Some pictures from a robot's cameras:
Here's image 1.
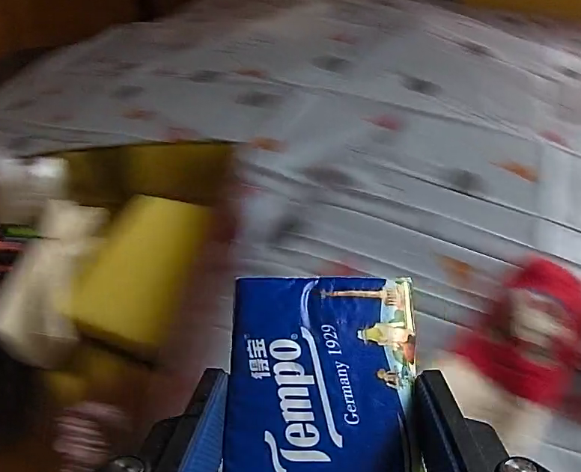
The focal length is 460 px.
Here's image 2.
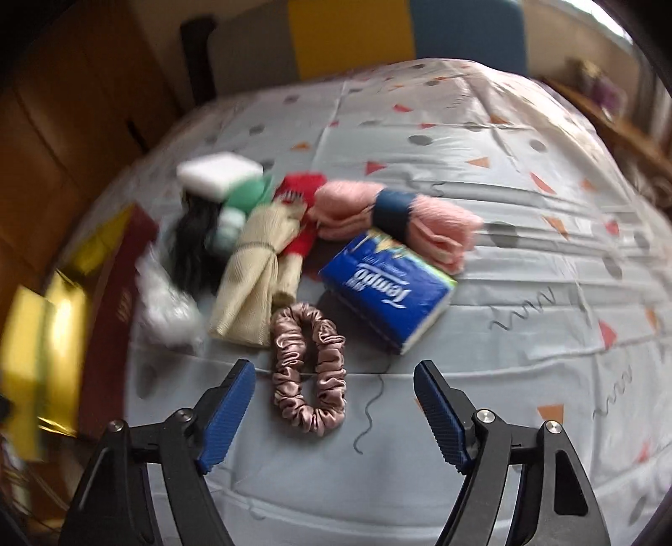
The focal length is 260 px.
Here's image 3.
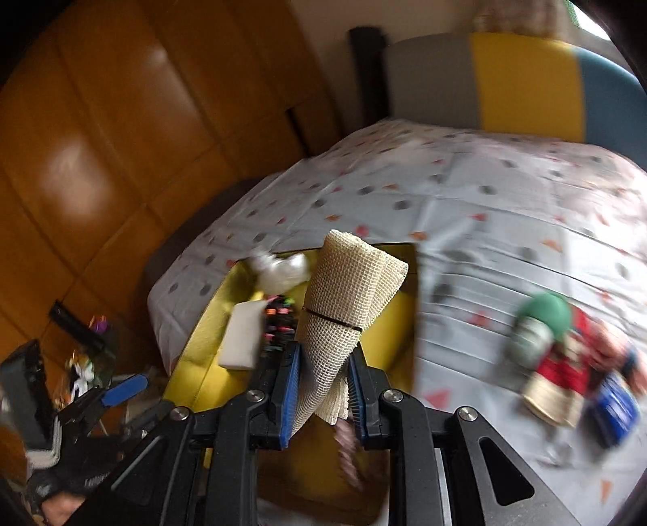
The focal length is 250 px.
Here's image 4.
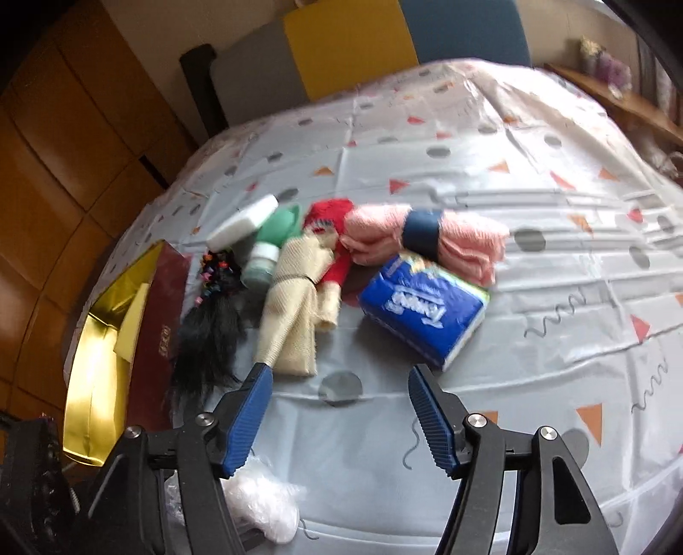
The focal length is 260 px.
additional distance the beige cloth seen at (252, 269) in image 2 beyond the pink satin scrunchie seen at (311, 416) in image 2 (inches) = 1.1
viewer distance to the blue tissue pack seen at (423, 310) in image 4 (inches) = 6.0
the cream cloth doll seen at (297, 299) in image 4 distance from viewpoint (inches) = 6.8
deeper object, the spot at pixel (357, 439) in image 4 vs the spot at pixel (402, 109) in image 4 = spot at pixel (402, 109) in image 4
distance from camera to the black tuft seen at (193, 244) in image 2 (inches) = 7.3
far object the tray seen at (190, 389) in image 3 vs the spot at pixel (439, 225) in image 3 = spot at pixel (439, 225) in image 3
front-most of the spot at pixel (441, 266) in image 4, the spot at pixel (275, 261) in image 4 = spot at pixel (441, 266) in image 4
